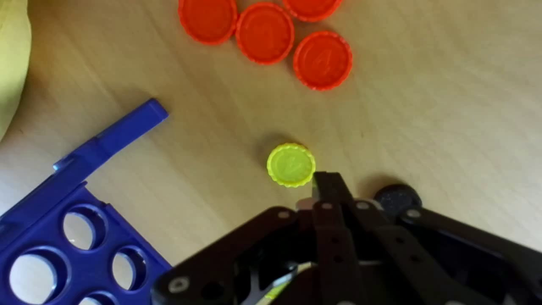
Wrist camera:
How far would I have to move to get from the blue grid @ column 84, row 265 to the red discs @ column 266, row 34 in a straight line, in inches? ~6.0 in
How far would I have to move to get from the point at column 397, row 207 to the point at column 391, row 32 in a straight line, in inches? ~4.4 in
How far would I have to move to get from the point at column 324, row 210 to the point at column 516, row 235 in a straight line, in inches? ~6.9 in
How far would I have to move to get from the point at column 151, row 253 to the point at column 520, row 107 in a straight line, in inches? ~9.2 in
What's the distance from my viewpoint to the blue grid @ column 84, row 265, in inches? ~6.3 in
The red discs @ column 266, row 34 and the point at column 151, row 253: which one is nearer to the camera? the red discs @ column 266, row 34
